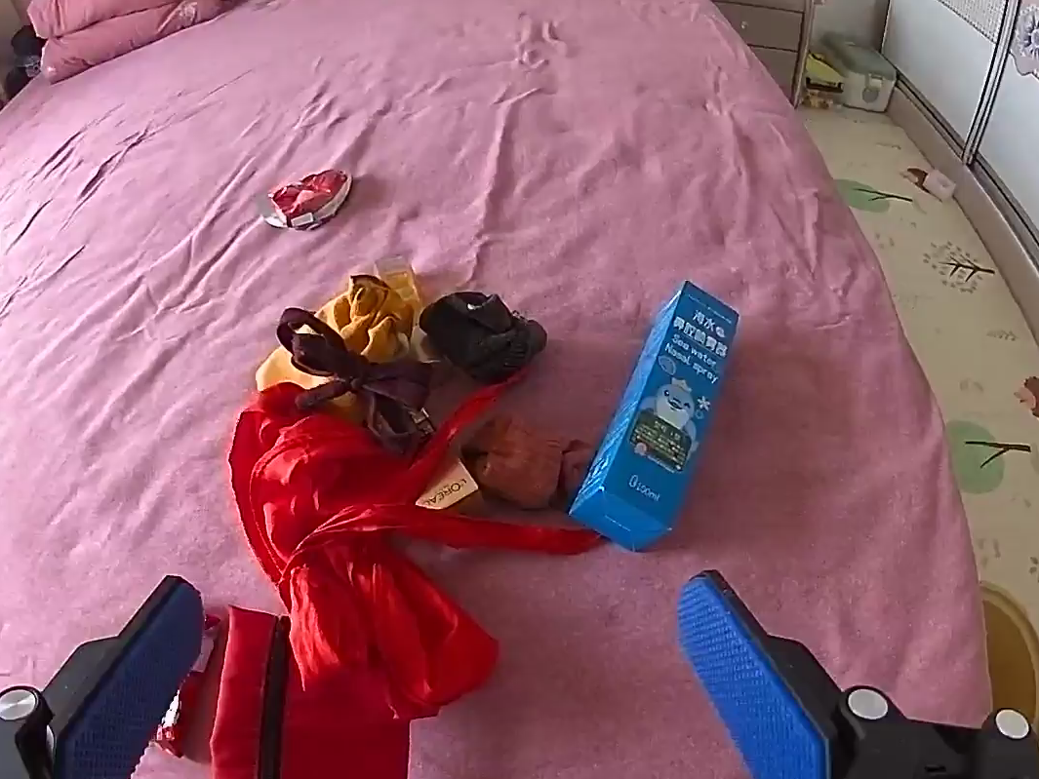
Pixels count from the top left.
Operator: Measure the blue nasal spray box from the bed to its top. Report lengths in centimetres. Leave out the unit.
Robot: 5.8
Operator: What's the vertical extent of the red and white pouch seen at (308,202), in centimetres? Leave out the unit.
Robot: 2.6
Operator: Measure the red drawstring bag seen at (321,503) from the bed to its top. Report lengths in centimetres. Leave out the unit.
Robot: 8.4
